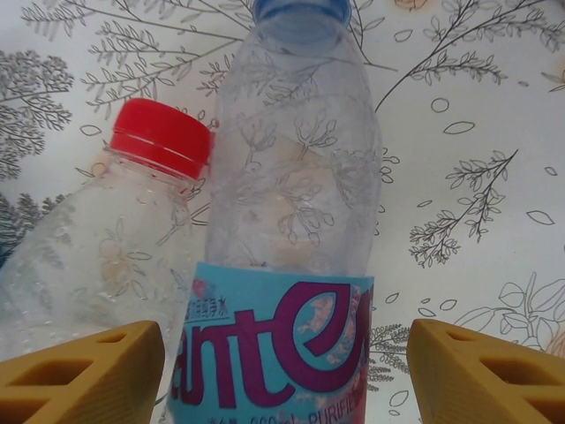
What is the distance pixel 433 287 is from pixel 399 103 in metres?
0.072

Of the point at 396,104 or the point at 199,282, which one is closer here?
the point at 199,282

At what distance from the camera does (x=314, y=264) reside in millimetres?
71

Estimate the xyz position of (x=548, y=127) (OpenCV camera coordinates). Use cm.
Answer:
(9.8, -3.1, 12.8)

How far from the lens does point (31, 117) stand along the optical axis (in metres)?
0.149

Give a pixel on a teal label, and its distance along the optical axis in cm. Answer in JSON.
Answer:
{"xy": [238, 305], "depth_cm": 6.9}

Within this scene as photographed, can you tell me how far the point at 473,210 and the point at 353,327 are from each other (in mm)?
87

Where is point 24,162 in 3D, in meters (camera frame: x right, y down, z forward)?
(-0.113, -0.021, 0.150)

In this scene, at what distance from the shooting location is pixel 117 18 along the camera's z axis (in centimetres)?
14.4

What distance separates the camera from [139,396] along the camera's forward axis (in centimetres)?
8.1

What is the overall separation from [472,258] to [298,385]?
0.320 ft

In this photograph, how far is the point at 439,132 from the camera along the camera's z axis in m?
0.132

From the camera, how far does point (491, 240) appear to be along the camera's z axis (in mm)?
131

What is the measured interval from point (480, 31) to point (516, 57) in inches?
0.64

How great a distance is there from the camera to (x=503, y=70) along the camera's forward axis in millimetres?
129

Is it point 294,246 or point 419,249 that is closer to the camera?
point 294,246

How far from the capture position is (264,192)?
83mm

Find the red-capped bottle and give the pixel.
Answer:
[131,221]

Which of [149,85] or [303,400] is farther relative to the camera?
[149,85]
